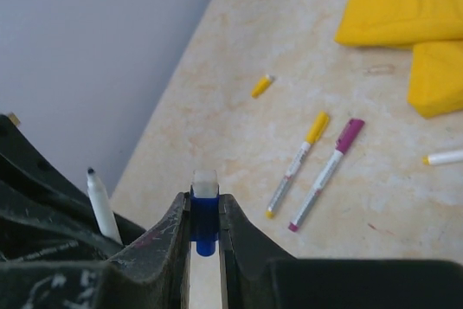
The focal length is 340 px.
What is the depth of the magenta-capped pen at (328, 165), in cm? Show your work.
Real size ~ 13.8 cm
Edges: (289, 228), (358, 119)
Size in pixels = sqrt((358 - 289)**2 + (228 - 119)**2) = 129 px
Depth = focal length * real size / size in pixels = 340 * 13.8 / 129 = 36.4 cm
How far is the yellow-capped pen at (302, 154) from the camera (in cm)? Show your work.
Real size ~ 13.9 cm
Edges: (267, 217), (326, 114)
Size in pixels = sqrt((326 - 267)**2 + (217 - 114)**2) = 119 px
Depth = focal length * real size / size in pixels = 340 * 13.9 / 119 = 39.7 cm
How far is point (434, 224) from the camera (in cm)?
27.7
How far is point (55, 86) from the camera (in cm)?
68.7
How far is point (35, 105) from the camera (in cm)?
67.2
